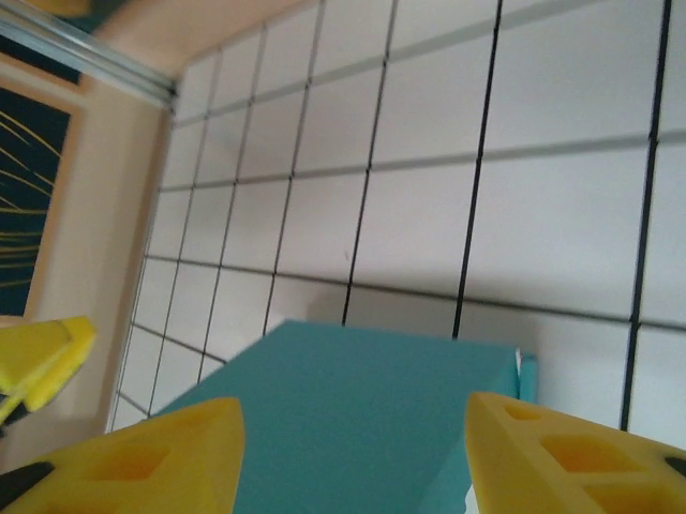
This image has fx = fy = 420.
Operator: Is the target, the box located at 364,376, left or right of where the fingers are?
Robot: right
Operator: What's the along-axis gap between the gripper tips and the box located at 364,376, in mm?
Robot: about 121 millimeters
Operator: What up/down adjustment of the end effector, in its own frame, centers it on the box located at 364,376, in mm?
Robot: down by 96 millimeters
